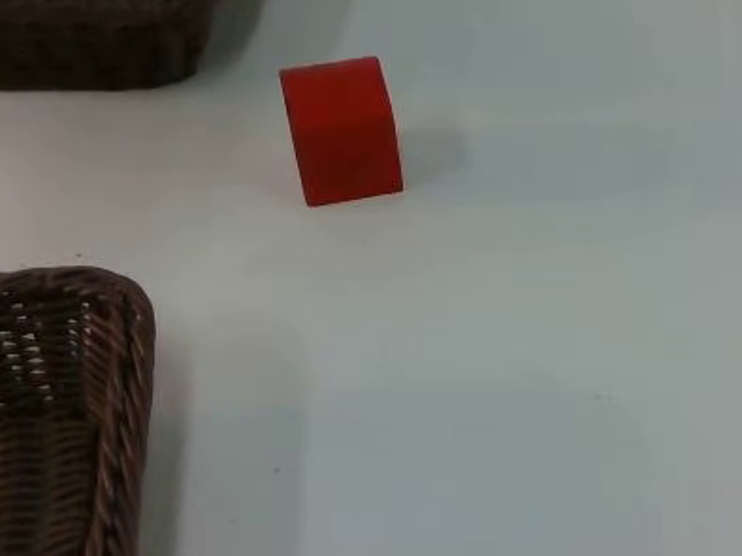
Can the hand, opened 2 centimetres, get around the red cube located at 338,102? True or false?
false

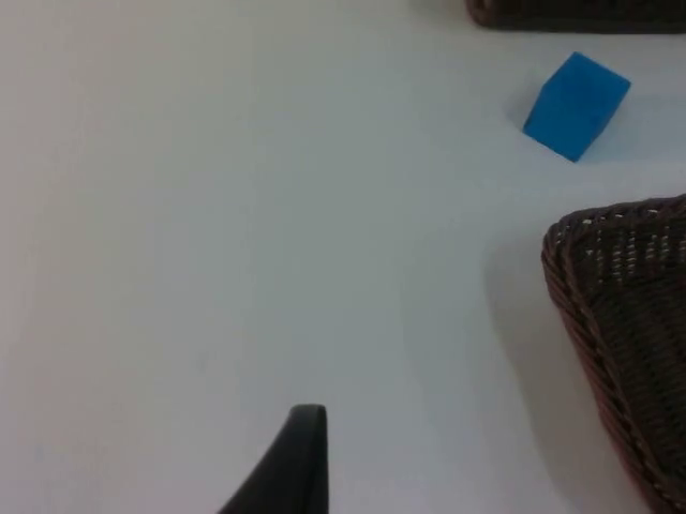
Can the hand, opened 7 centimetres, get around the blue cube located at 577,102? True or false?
true

